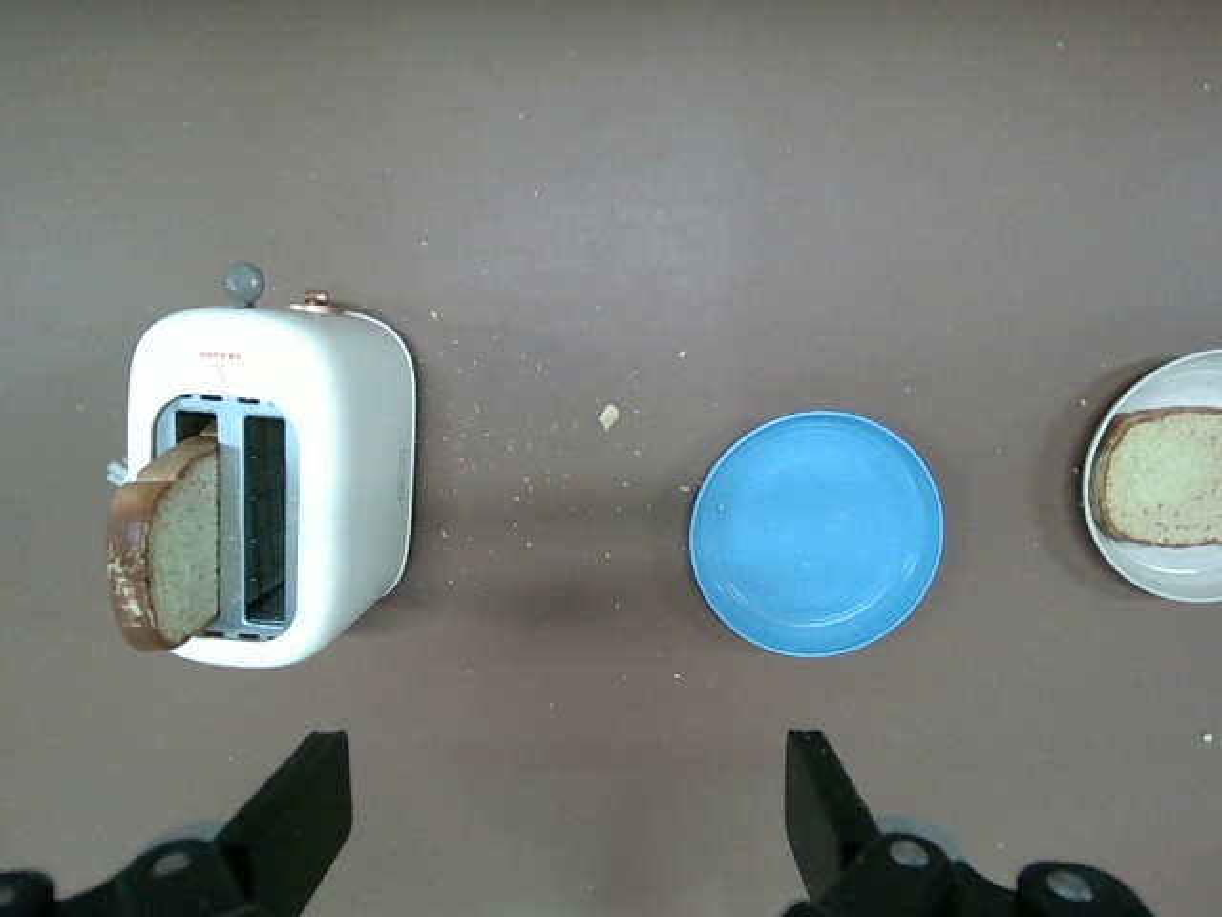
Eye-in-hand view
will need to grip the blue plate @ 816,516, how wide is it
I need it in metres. around 0.197 metres
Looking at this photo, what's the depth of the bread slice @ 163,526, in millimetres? around 386 millimetres
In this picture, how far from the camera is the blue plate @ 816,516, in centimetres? around 59.3 centimetres
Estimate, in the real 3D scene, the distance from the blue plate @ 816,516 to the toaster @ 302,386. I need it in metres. around 0.389 metres
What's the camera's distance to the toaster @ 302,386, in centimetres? around 42.9 centimetres
